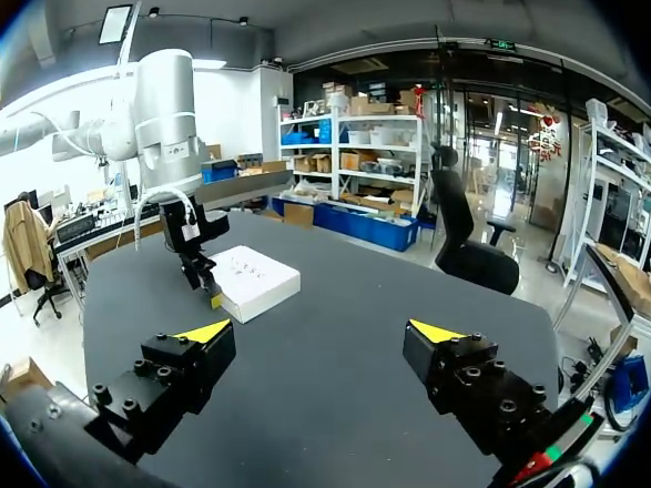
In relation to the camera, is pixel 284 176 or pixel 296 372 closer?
pixel 296 372

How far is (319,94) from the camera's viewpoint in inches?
141.38

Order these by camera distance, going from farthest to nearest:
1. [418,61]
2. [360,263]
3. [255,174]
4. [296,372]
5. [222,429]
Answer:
[418,61] → [255,174] → [360,263] → [296,372] → [222,429]

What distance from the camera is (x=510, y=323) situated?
0.310 m

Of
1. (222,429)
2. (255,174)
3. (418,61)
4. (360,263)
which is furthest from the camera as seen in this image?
(418,61)

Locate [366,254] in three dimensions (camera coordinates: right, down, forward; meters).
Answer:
(0.104, 0.027, 0.585)

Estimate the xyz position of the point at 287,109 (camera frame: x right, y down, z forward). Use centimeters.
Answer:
(-64.8, -234.7, 355.2)

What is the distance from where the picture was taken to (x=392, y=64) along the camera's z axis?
3.108m

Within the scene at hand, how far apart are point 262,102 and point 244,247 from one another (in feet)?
11.992

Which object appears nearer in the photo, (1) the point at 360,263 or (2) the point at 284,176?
(1) the point at 360,263

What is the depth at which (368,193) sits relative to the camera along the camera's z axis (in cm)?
320.3

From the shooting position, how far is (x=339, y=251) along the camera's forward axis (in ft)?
1.993

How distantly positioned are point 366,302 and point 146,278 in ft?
1.704

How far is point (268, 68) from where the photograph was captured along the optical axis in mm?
3067

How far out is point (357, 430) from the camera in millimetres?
189

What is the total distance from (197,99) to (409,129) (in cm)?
304.3

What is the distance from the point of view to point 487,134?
138.71 inches

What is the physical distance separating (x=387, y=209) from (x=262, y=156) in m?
2.148

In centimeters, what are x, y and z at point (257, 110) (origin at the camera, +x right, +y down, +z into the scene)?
(-110.2, -219.5, 327.3)

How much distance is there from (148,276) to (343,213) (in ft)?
7.696

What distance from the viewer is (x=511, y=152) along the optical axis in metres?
3.286

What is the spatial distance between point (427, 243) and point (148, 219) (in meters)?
2.654

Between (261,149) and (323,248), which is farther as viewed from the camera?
(261,149)
